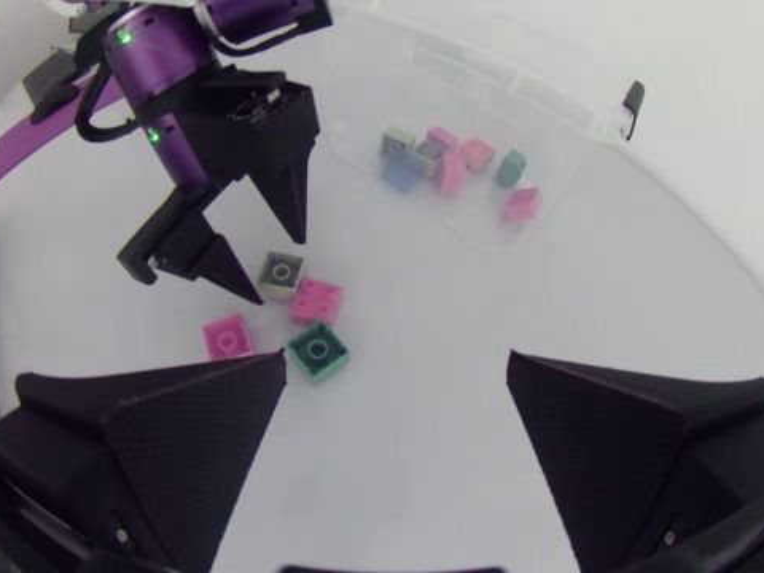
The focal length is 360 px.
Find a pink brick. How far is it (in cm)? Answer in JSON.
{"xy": [317, 296], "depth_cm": 26.1}
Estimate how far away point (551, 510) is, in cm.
20.2
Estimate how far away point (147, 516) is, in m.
0.037
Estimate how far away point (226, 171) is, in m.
0.162
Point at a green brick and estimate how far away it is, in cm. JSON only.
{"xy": [317, 350], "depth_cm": 24.1}
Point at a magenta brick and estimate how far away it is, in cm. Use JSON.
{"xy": [522, 201], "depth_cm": 27.4}
